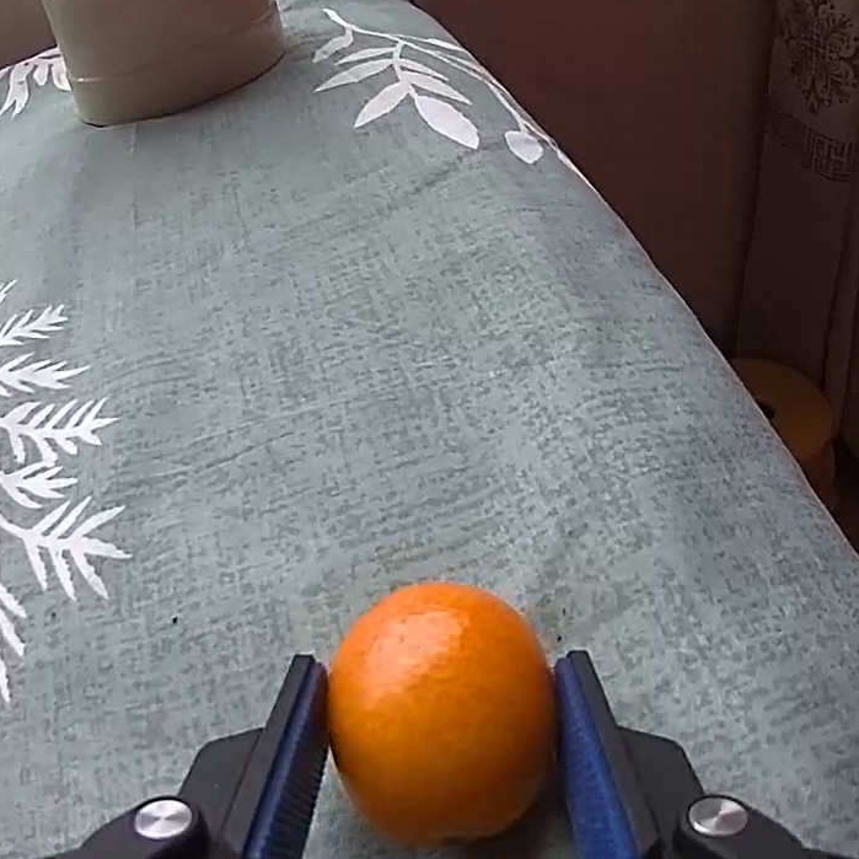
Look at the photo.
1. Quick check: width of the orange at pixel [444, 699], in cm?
3.3
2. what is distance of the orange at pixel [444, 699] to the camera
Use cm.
10.1
